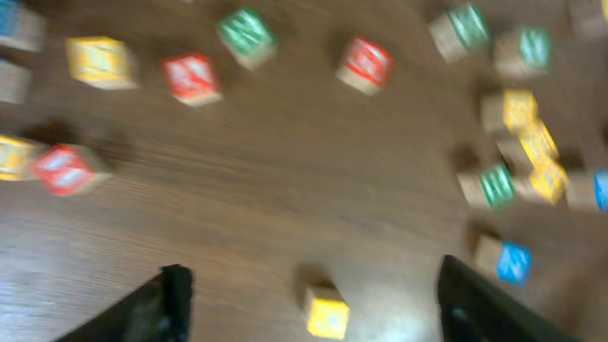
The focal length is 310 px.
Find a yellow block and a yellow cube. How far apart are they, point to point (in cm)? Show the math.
Yellow block: at (520, 110), depth ≈ 28.9 cm
Yellow cube: at (328, 310), depth ≈ 26.7 cm
Difference across the image ≈ 25.5 cm
Depth difference = 28.9 - 26.7 = 2.2 cm
Straight-line distance = √(difference across the image² + depth difference²) = √(25.5² + 2.2²) = 25.6 cm
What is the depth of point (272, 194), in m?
0.29
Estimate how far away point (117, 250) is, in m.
0.27
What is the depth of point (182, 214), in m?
0.28
